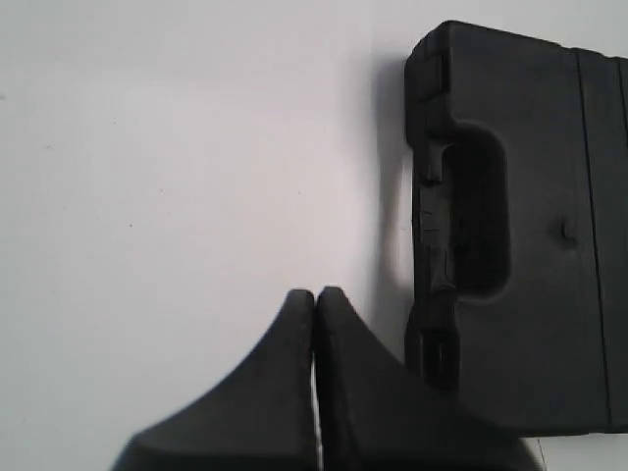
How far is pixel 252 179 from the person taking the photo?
1.089 ft

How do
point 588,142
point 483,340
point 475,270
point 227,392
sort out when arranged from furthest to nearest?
point 588,142 > point 475,270 > point 483,340 > point 227,392

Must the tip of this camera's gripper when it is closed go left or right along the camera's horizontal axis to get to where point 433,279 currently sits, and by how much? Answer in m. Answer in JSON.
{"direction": "right", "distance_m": 0.073}

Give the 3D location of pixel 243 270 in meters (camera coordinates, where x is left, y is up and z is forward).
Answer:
(0.045, -0.037, 0.318)

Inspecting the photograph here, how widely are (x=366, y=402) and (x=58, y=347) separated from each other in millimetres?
267

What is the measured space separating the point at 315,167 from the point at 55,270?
17.8 centimetres

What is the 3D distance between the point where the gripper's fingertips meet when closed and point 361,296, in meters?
0.22

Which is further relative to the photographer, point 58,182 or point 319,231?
point 319,231

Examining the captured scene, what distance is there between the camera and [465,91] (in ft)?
1.08

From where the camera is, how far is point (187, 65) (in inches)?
13.18

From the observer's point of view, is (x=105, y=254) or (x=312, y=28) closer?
(x=105, y=254)

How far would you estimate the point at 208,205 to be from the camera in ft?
1.05

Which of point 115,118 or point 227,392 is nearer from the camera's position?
point 227,392

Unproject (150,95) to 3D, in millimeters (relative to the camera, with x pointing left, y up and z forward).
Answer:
(108, 79, 323)

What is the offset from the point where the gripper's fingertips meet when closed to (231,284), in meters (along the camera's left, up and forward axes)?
(0.055, -0.014, 0.195)

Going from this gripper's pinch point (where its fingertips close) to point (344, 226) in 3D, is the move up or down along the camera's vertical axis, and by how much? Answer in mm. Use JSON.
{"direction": "up", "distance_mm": 23}

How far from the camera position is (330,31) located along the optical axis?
372 mm

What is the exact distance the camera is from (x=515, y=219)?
319 millimetres

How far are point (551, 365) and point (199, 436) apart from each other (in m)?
0.30

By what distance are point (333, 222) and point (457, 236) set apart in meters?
0.09

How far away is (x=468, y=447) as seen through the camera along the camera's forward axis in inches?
2.11

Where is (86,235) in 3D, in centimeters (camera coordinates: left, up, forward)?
(13.7, -1.4, 29.6)

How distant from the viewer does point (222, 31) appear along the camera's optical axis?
347mm

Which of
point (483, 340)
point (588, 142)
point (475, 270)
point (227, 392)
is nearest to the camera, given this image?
point (227, 392)

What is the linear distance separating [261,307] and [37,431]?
0.461ft

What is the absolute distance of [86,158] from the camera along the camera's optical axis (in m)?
0.30

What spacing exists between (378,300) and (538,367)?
0.347ft
